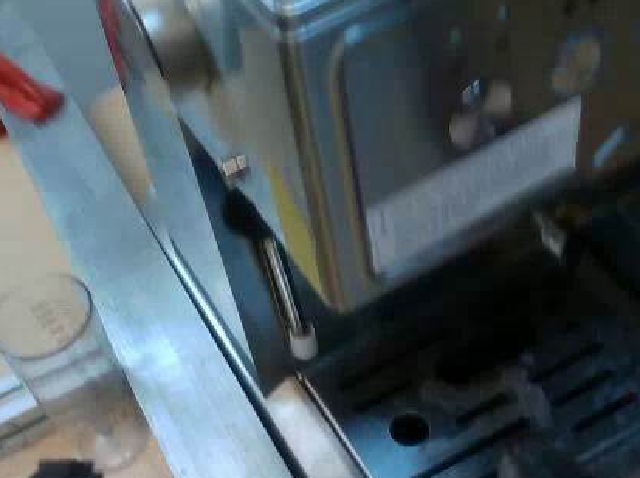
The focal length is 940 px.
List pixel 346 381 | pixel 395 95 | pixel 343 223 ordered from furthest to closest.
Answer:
pixel 346 381
pixel 343 223
pixel 395 95

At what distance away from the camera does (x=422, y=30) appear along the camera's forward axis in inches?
8.68

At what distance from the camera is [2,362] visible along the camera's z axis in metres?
0.570

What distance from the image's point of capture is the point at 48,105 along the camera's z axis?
2.095 ft

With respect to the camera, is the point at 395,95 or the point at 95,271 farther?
the point at 95,271

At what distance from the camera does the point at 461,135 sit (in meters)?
0.249

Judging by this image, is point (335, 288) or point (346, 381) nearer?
point (335, 288)

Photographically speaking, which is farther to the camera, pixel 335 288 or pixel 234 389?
pixel 234 389

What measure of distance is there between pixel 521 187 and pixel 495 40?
5.7cm

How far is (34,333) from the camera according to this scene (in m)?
0.468

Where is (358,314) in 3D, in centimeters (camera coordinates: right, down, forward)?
(1.9, 3.7, 46.3)

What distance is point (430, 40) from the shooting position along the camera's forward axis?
22.4cm

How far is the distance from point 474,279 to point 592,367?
76 millimetres

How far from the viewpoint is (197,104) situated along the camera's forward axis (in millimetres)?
303

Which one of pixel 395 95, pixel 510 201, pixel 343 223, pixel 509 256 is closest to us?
pixel 395 95

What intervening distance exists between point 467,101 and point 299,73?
0.050 meters

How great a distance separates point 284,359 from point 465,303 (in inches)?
3.86

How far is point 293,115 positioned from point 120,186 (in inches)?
15.08

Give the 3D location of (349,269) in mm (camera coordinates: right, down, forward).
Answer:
(8, 9, 263)

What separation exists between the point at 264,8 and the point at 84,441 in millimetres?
338

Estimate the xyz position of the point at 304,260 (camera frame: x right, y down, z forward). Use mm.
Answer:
(-5, 6, 276)

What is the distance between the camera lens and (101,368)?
0.460m

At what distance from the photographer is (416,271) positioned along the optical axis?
277mm
